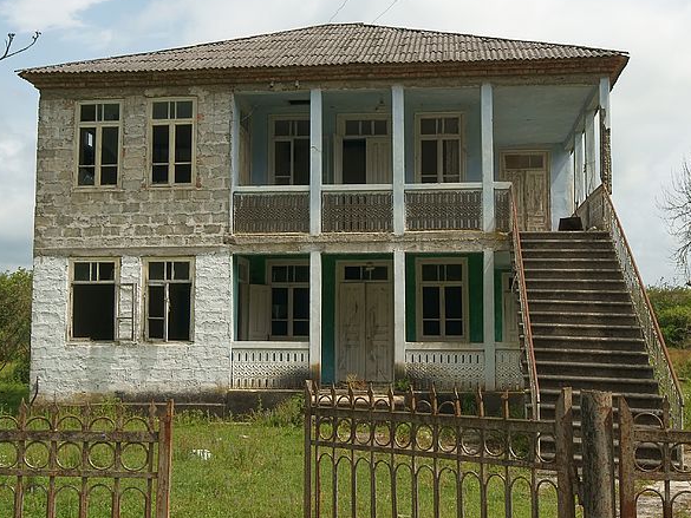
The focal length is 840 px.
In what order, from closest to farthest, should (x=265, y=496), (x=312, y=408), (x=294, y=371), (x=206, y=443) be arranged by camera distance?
(x=312, y=408) → (x=265, y=496) → (x=206, y=443) → (x=294, y=371)

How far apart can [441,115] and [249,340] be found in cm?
628

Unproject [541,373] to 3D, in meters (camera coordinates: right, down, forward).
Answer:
(2.95, 1.72, 12.60)

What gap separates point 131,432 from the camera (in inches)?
182

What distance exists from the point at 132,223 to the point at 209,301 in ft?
7.01

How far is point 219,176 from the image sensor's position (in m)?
16.0

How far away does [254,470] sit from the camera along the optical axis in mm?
10388

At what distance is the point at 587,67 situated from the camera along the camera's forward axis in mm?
15187

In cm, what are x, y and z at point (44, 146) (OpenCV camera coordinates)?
(-590, -220, 1630)

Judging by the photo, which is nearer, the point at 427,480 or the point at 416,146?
the point at 427,480

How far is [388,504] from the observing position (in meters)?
8.61

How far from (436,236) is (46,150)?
306 inches

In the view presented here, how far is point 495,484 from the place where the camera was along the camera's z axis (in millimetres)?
9923

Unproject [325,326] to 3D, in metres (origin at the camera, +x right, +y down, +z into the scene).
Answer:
(-0.43, 1.44, 17.86)

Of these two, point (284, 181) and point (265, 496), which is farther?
point (284, 181)

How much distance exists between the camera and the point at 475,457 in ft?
15.3

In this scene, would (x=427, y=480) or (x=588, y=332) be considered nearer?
(x=427, y=480)

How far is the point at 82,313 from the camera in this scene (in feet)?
53.8

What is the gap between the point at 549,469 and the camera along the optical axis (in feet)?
14.5

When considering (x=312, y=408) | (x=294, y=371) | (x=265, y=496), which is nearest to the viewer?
(x=312, y=408)

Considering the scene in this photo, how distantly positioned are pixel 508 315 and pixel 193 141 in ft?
24.0

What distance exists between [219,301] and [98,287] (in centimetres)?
248

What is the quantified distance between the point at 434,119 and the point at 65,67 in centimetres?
761
